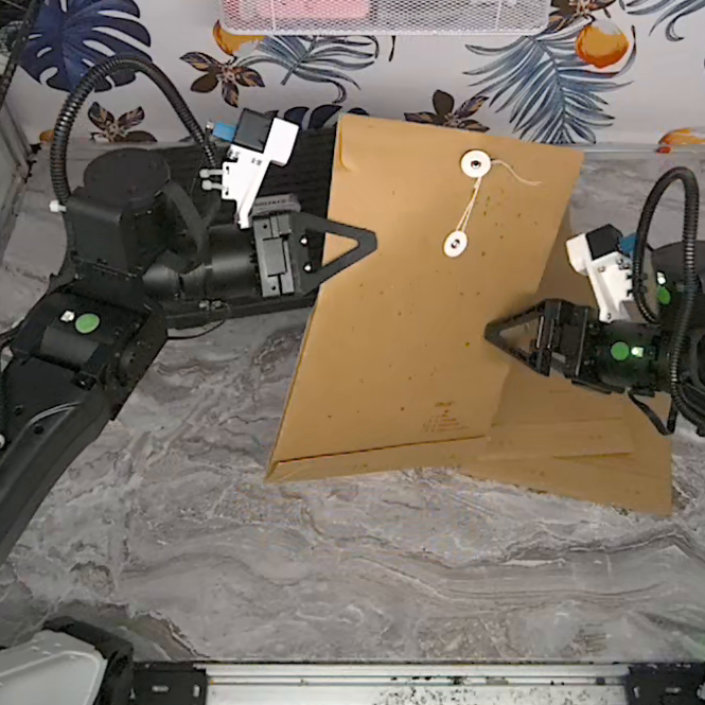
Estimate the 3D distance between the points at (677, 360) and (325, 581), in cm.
45.6
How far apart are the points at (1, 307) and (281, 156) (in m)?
0.64
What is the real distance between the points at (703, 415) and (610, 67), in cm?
70.6
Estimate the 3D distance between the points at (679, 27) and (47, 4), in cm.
86.9
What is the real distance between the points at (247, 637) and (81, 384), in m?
0.45
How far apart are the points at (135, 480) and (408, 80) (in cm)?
67.5
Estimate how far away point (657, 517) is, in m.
0.89
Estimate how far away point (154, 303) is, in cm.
56.0
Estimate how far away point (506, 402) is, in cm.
79.2
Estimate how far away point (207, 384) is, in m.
0.99
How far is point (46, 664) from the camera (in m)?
0.59
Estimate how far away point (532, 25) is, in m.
0.93
